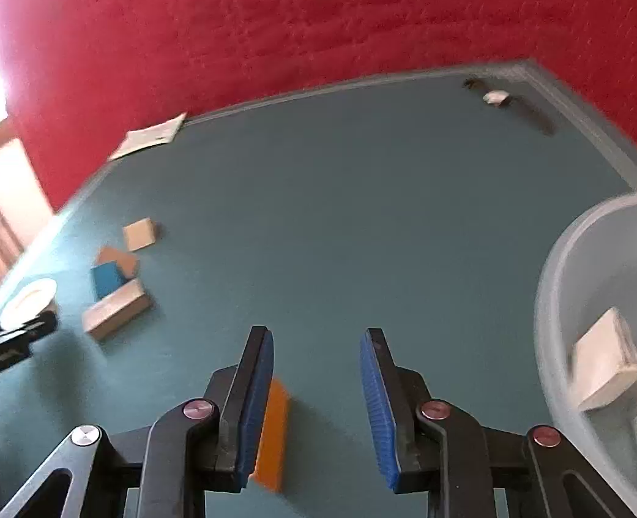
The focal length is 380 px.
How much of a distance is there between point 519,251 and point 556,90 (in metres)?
0.331

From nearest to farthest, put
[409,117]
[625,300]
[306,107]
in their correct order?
[625,300], [409,117], [306,107]

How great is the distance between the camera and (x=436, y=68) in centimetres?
54.0

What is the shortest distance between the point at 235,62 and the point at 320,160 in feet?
1.156

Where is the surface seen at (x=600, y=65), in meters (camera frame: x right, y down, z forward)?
(0.507, -0.334, 0.463)

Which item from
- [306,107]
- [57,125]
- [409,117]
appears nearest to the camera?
[409,117]

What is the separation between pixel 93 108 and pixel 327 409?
0.822 metres

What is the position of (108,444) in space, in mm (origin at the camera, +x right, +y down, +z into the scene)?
(-45, 41, 65)

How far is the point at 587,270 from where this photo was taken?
178 millimetres

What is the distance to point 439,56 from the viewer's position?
1.755 ft

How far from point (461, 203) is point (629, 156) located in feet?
0.654

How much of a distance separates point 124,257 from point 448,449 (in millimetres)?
342

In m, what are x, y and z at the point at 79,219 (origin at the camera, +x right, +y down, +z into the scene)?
(-0.343, -0.052, 0.461)

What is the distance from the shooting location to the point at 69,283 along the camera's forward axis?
0.343 meters

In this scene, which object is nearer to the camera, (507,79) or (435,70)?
(507,79)

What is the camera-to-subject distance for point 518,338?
7.28 inches

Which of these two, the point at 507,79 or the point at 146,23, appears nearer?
the point at 507,79

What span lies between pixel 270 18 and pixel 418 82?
27.5 cm

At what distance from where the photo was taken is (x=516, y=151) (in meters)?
0.316

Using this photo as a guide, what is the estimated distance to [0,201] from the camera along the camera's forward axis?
147.0 cm

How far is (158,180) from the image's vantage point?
47.5 centimetres

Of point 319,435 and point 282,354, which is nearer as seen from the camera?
point 319,435

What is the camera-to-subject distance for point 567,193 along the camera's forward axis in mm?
255
